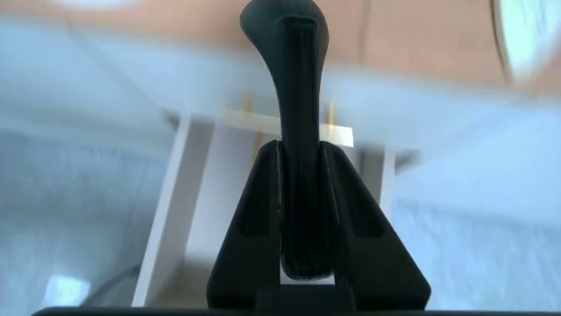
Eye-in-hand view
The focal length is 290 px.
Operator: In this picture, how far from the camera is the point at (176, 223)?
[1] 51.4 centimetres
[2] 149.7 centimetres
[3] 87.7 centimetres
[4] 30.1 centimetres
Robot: 1
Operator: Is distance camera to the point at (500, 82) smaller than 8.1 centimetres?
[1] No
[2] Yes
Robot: 1
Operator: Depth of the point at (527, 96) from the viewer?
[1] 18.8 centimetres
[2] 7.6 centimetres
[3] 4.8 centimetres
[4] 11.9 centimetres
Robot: 1
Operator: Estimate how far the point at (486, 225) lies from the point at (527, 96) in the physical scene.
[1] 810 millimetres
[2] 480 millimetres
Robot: 1
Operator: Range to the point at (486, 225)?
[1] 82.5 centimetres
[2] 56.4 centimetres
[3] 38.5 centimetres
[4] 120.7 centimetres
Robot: 1
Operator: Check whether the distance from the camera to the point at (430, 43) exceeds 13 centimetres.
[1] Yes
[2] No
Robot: 1
